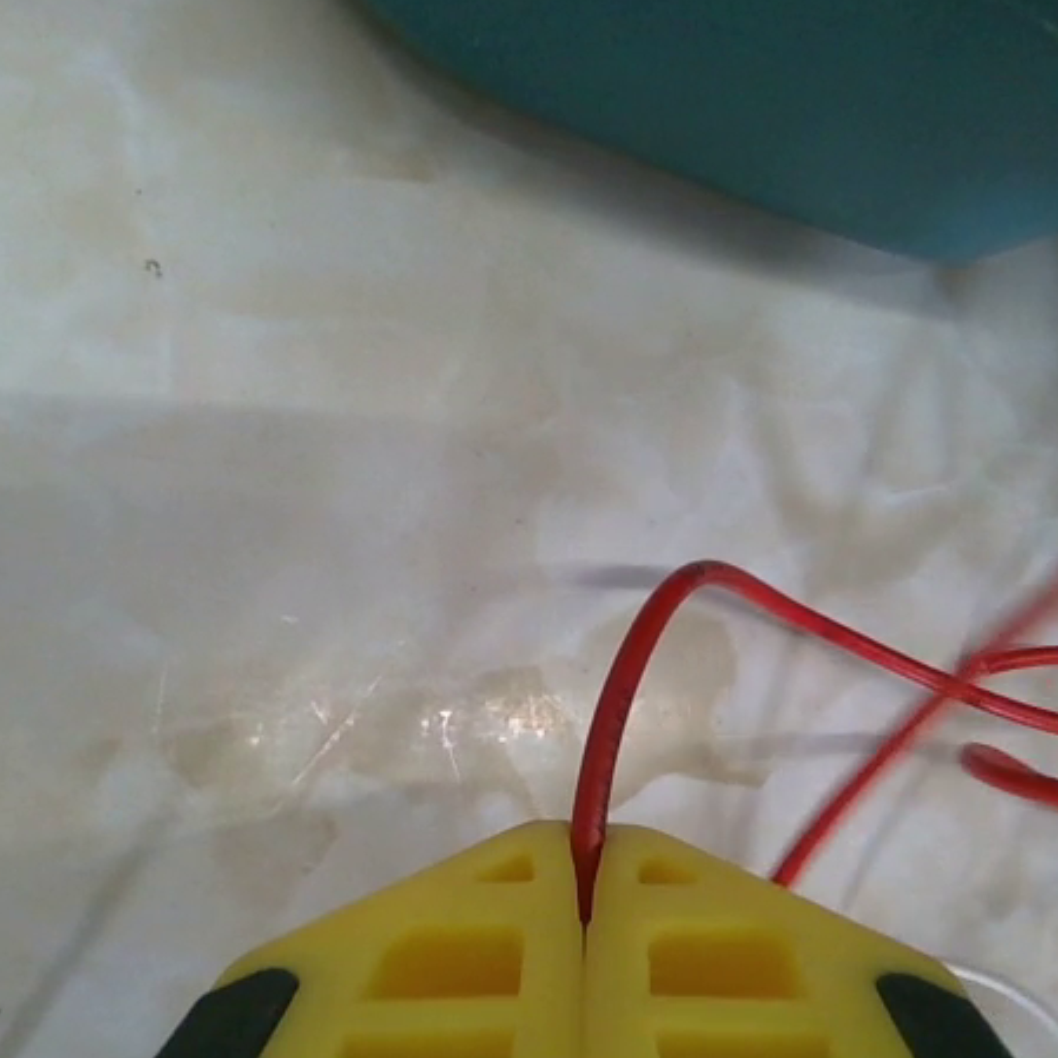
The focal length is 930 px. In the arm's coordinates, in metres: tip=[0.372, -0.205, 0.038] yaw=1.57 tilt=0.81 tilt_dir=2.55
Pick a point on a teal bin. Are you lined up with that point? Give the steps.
Teal bin: pixel (927, 109)
Where the gripper would land, going straight down: (492, 846)
Error right in the picture: about 0.029 m
Error up in the picture: about 0.082 m
Picture right, in the arm's axes = (cos(yaw), sin(yaw)) = (cos(1.57), sin(1.57)) = (0.001, 1.000)
Picture up, in the arm's axes = (-sin(yaw), cos(yaw)) = (-1.000, 0.001)
Move = error right * picture right + error up * picture up = 0.029 * (0.001, 1.000) + 0.082 * (-1.000, 0.001) = (-0.082, 0.029) m
Goal = tip + move = (0.372, -0.205) + (-0.082, 0.029) = (0.290, -0.176) m
Length of the move = sqrt((-0.082)^2 + 0.029^2) = 0.087 m
Lined up (within 0.02 m)? 0.087 >= 0.02, so no
